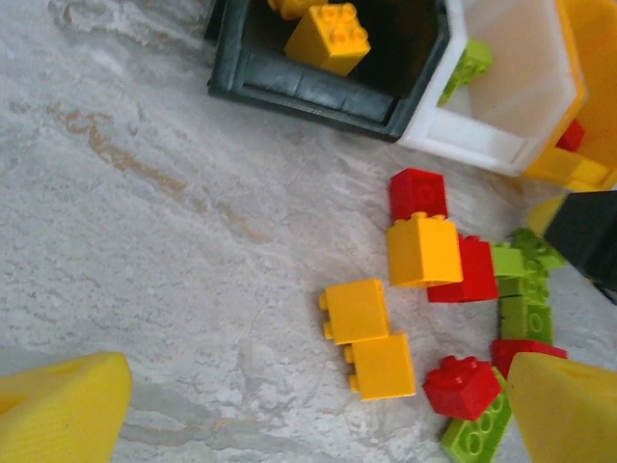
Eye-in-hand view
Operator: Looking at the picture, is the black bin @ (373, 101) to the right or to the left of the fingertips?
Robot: right
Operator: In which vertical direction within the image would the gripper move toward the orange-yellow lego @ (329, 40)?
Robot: up
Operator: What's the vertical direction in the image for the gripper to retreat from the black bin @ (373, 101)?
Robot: down
